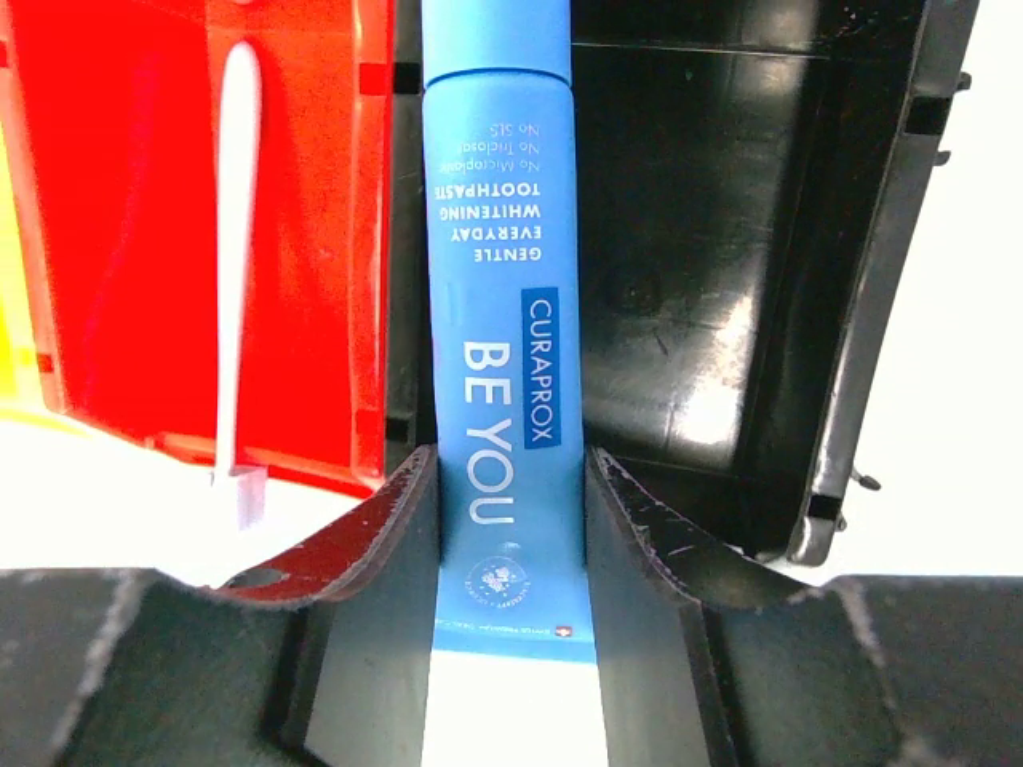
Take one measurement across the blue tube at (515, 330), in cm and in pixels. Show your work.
Physical size ≈ 2.9 cm
Endpoints: (433, 332), (577, 329)
Size in pixels = √((577 − 433)² + (332 − 329)²) = 144 px
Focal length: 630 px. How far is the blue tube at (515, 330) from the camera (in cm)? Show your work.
Distance = focal length × physical size ÷ size in pixels = 630 × 2.9 ÷ 144 = 12.7 cm
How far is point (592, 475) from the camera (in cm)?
12.4
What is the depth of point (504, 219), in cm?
11.7
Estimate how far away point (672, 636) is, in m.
0.06
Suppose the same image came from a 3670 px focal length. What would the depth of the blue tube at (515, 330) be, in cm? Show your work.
Distance = focal length × physical size ÷ size in pixels = 3670 × 2.9 ÷ 144 = 73.9 cm
